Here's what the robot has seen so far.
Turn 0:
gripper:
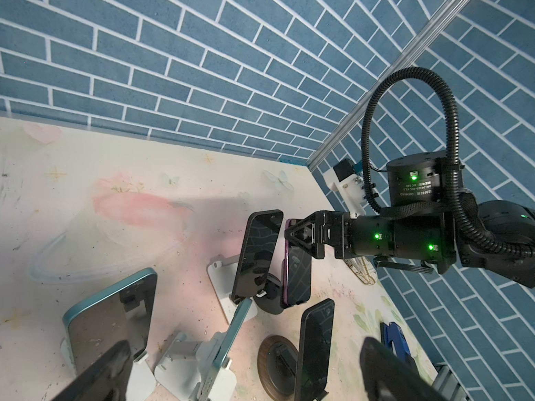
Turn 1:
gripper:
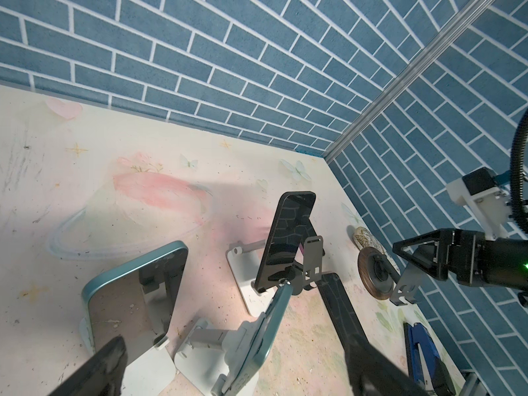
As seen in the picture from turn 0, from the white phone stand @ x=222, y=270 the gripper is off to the right.
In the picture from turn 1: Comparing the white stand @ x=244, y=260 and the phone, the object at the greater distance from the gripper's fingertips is the white stand.
